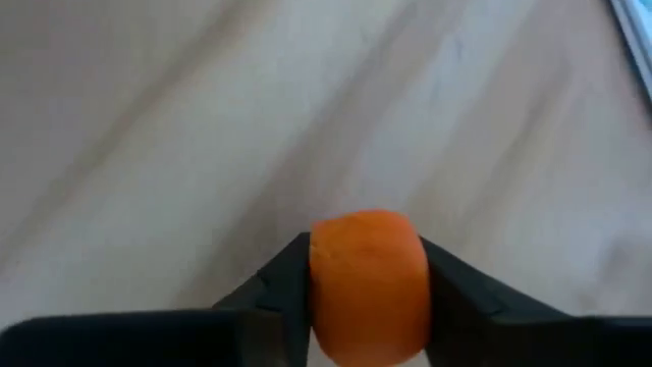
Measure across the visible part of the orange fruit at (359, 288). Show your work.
True size ~ 2.9 cm
Opposite edges: (311, 292), (429, 284)
Size in pixels = sqrt((429 - 311)**2 + (292 - 284)**2) = 118 px
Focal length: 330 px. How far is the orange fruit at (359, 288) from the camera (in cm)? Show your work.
Distance = focal length * true size / size in pixels = 330 * 2.9 / 118 = 8.1 cm
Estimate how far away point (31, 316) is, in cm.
9.2
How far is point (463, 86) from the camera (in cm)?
12.8
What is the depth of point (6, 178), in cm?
9.3
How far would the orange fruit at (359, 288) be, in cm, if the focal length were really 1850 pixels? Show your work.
Distance = focal length * true size / size in pixels = 1850 * 2.9 / 118 = 45.5 cm
